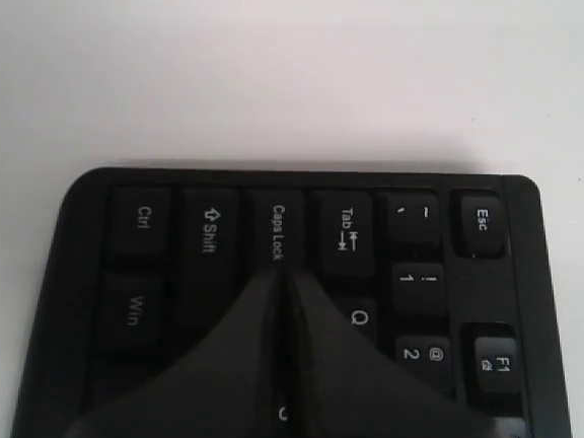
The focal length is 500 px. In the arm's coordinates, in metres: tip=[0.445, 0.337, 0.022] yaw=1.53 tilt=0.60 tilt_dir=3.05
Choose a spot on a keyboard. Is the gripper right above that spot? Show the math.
Keyboard: pixel (431, 260)
Going straight down, the gripper lands at: (274, 324)
Gap right in the picture: about 0.042 m
Gap up in the picture: about 0.019 m
Picture right, in the arm's axes = (cos(yaw), sin(yaw)) = (cos(1.53), sin(1.53)) = (0.041, 0.999)
Picture up, in the arm's axes = (-sin(yaw), cos(yaw)) = (-0.999, 0.041)
Move = gap right * picture right + gap up * picture up = 0.042 * (0.041, 0.999) + 0.019 * (-0.999, 0.041) = (-0.017, 0.043) m
Goal = tip + move = (0.445, 0.337) + (-0.017, 0.043) = (0.428, 0.380) m
Length of the move = sqrt((-0.017)^2 + 0.043^2) = 0.046 m
Lined up (within 0.02 m)? 0.046 >= 0.02, so no
